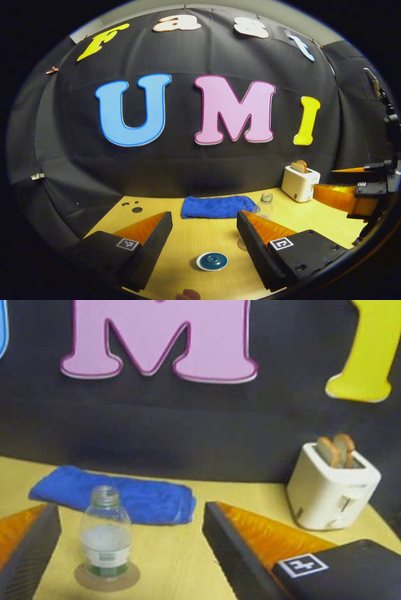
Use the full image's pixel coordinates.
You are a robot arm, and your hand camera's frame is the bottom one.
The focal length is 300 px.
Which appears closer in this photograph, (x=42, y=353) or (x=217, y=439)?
(x=42, y=353)

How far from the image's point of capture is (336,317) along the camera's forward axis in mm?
518

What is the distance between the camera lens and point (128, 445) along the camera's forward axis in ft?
2.166

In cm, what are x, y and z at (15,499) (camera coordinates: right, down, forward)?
(-40.6, 14.8, 54.9)

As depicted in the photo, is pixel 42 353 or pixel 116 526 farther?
pixel 42 353

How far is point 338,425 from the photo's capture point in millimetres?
662

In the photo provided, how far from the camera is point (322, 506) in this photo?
535mm

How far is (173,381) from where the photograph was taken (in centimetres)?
57.5

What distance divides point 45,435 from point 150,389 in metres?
0.288

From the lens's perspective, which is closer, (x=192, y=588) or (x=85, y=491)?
(x=192, y=588)

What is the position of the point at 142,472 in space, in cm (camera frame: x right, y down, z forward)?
(-14.2, 6.5, 71.1)

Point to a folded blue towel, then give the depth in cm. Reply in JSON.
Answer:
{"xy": [159, 502], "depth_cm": 61.1}

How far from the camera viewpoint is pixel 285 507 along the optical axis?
674mm

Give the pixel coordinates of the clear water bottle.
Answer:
(106, 542)

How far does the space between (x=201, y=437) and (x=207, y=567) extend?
32.5 cm

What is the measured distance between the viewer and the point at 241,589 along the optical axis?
11.2cm

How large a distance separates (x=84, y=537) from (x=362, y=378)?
2.189ft

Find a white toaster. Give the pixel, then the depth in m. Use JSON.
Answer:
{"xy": [330, 487], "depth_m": 0.512}

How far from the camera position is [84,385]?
1.840ft

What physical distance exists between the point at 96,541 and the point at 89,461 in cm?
39.2
